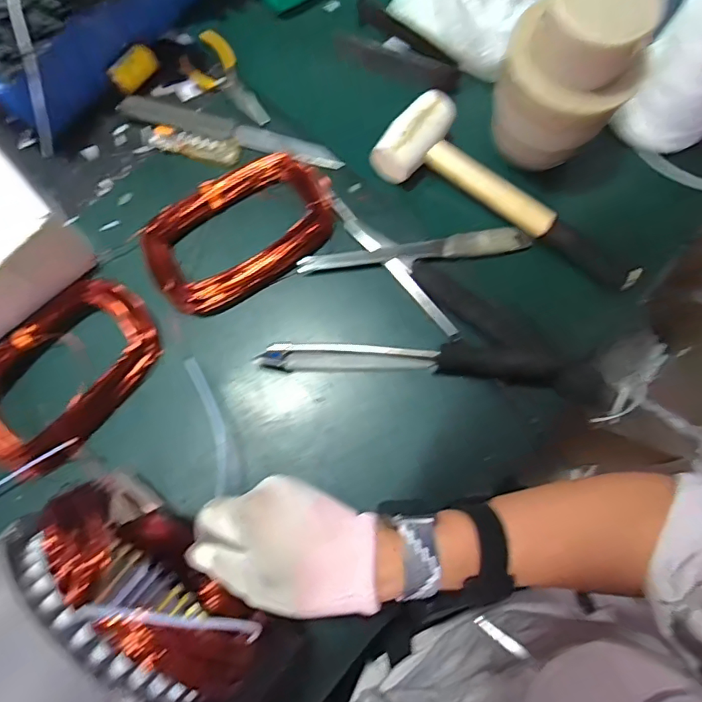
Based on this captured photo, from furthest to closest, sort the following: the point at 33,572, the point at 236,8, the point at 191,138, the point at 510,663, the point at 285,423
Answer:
1. the point at 236,8
2. the point at 191,138
3. the point at 285,423
4. the point at 510,663
5. the point at 33,572

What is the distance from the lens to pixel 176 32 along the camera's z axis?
0.56 m

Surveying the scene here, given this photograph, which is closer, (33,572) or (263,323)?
(33,572)

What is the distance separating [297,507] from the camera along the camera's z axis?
311mm

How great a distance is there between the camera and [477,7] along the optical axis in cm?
49.1

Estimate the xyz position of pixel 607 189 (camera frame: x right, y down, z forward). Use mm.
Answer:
(271, -171, 525)

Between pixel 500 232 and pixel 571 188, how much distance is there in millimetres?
138

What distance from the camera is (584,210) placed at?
54.3 centimetres

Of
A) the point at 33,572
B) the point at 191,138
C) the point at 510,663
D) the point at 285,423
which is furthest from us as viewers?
the point at 191,138

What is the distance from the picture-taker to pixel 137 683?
8.81 inches

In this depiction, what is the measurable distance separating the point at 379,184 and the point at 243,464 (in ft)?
0.97

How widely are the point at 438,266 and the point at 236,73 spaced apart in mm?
302

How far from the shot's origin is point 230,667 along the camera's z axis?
250 millimetres

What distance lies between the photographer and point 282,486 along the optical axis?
1.053 ft

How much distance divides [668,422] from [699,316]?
14.07 inches

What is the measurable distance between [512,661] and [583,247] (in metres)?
0.34

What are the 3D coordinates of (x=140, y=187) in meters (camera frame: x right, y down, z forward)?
(-0.218, -0.169, 0.514)

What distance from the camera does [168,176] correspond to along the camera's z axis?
0.52 m

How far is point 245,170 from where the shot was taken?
1.559 feet

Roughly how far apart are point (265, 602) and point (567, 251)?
1.266 ft

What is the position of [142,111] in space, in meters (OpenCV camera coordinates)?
(-0.215, -0.248, 0.515)

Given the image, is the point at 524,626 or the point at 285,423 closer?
the point at 524,626

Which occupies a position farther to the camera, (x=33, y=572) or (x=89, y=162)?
(x=89, y=162)
